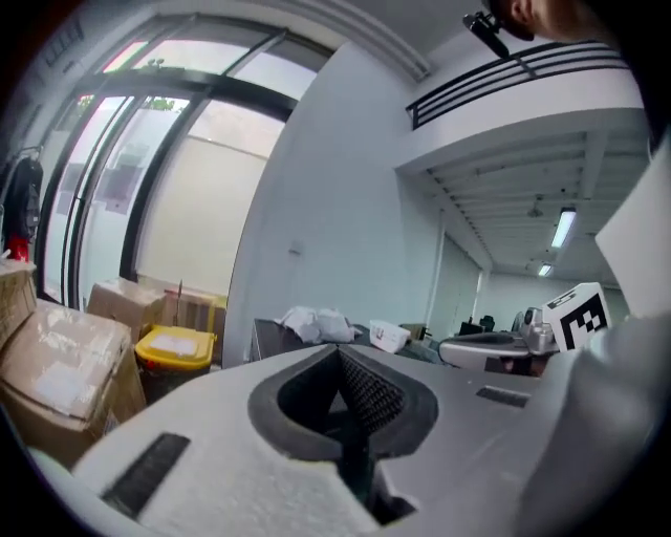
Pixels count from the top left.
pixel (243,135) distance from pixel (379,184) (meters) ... 1.39
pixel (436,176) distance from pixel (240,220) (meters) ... 2.38
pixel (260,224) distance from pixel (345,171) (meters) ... 0.85
